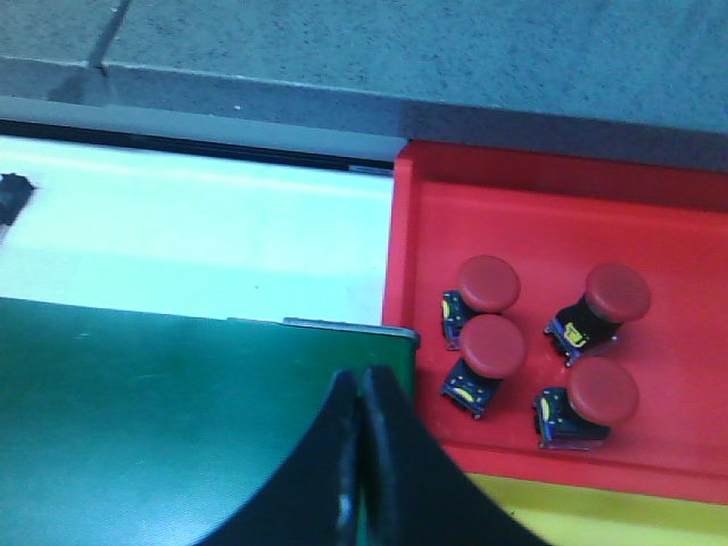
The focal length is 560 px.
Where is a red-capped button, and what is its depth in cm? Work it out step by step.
Location: (491, 341)
Edge pixels: (461, 346), (524, 346)
Span in pixels = 524 - 461 = 63 px
Physical span ≈ 3.5 cm
Depth = focal length · physical span / span in pixels = 560 · 3.5 / 63 = 31.1 cm
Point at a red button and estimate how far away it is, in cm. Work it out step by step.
Location: (489, 284)
Edge pixels: (457, 283), (519, 283)
Span in pixels = 519 - 457 = 62 px
Physical span ≈ 3.6 cm
Depth = focal length · physical span / span in pixels = 560 · 3.6 / 62 = 32.5 cm
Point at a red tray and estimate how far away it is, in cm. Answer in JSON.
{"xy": [557, 215], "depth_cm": 45.2}
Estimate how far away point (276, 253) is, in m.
0.43
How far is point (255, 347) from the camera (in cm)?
31.2
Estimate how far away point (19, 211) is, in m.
0.44
